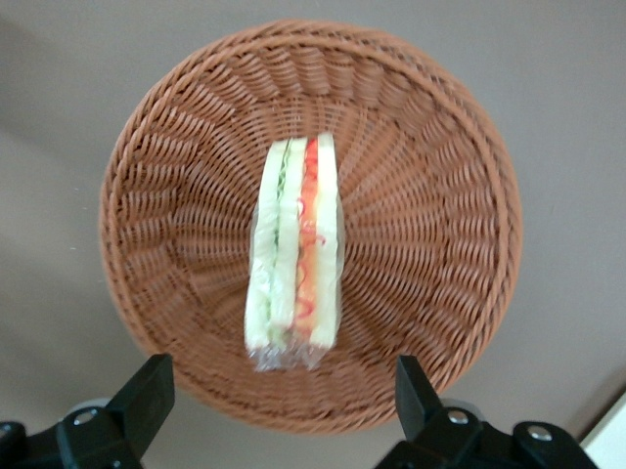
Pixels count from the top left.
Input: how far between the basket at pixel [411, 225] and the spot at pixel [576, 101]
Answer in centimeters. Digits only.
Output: 15.4
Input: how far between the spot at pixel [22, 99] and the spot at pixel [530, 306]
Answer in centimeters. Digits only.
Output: 44.9
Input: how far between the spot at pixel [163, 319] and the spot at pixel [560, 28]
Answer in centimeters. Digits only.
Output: 36.7
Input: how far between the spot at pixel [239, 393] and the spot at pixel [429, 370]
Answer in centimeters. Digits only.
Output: 14.8
